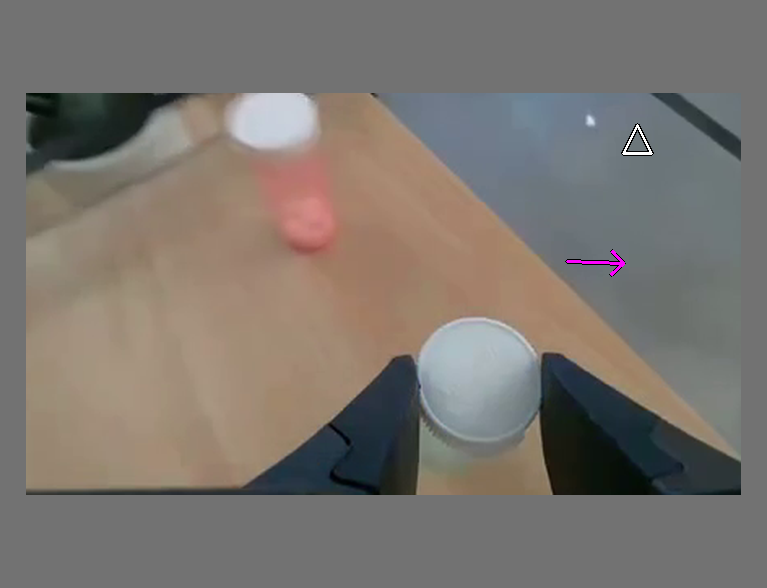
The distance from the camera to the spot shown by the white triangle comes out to 147.3 cm.
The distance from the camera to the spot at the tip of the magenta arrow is 127.9 cm.
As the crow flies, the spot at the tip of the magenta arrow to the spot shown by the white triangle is 44.8 cm.
